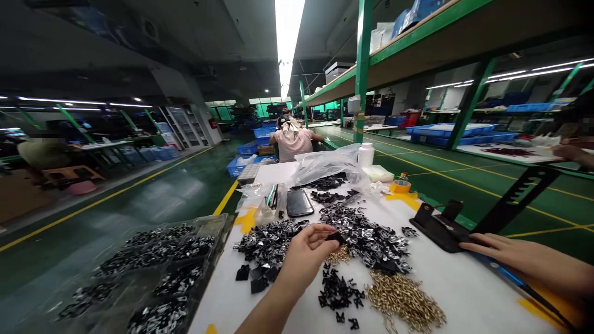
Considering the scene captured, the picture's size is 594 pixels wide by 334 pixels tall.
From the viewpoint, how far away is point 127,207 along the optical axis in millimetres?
1990

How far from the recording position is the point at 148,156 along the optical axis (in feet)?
11.906

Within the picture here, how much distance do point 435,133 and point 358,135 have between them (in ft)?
2.595

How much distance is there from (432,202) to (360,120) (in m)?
0.573

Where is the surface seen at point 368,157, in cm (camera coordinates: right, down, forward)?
(29.8, -5.7, 67.2)

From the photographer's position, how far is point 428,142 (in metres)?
1.201

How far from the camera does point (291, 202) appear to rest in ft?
1.959

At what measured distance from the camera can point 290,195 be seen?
23.82 inches

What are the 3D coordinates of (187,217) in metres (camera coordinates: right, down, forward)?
(-1.206, 0.697, 1.536)

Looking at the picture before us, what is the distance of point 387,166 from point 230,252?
1.091 metres

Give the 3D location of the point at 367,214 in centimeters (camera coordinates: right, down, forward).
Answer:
(18.8, 18.3, 42.8)

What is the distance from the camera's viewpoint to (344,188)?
60.1cm

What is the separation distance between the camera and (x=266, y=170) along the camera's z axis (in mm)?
865

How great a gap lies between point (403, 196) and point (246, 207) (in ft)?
1.798

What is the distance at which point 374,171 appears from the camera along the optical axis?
2.100 feet

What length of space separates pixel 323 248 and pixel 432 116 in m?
7.190

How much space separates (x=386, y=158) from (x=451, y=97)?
22.390 ft

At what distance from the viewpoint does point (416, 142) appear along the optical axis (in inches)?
50.12
